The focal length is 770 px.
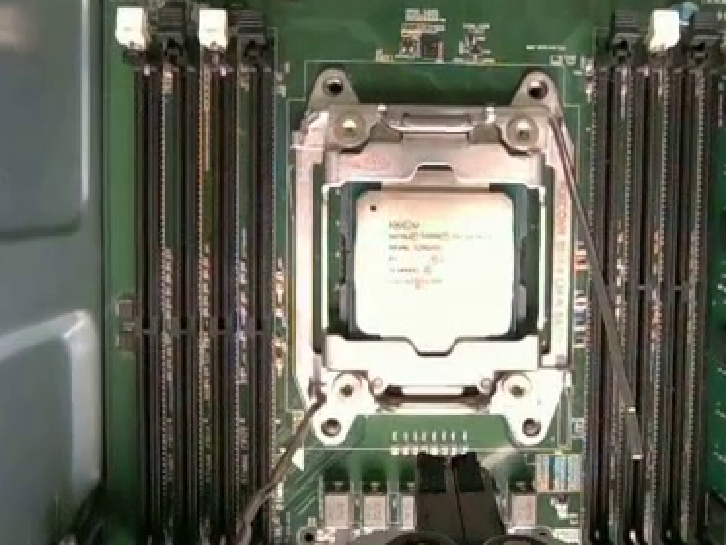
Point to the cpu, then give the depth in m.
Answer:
(433, 263), 0.208 m

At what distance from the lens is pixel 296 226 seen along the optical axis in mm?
215

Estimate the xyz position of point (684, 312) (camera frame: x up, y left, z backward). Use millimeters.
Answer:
(-11, -90, -211)

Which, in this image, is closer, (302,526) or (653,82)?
(653,82)

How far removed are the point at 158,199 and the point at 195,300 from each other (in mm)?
30

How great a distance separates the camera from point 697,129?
205 mm

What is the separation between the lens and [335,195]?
0.701ft

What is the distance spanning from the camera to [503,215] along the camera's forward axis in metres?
0.206

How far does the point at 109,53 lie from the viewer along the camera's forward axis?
212 mm

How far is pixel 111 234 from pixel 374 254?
0.073m

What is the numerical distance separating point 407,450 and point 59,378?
9.6 centimetres

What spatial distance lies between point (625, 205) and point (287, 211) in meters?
0.094

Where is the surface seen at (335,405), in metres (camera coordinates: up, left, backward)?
(-0.037, 0.007, -0.217)

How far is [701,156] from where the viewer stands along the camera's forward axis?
20.6cm

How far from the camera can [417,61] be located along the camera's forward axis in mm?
211

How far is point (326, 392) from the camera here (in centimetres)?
21.8
